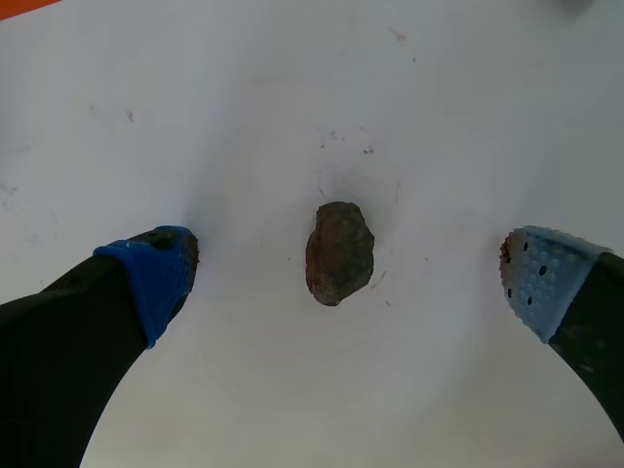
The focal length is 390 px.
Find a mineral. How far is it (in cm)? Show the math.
Pixel: (338, 252)
Edges: (339, 202), (339, 302)
Apparent size = 302 − 202 = 100 px
True size ≈ 2.8 cm
Distance from the camera = focal length × true size ÷ apparent size = 390 × 2.8 ÷ 100 = 10.9 cm
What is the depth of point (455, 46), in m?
0.10
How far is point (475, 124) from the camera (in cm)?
11.0
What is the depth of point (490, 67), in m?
0.10
